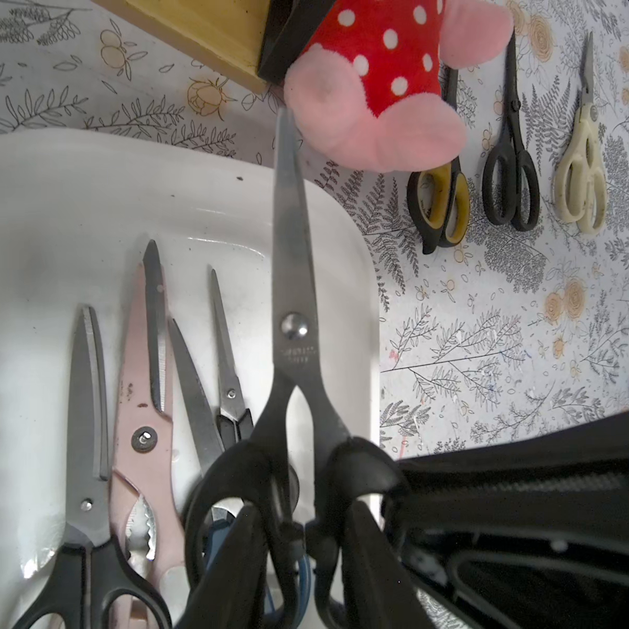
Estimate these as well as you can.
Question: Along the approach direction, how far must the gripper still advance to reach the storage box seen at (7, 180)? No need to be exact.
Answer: 0.05 metres

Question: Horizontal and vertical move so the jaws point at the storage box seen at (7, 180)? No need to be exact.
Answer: left: 0.09 metres, up: 0.07 metres

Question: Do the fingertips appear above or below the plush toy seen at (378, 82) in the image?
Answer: below

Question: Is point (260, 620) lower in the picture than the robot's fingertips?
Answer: yes

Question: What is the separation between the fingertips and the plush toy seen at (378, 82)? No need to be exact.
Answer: 0.18 metres

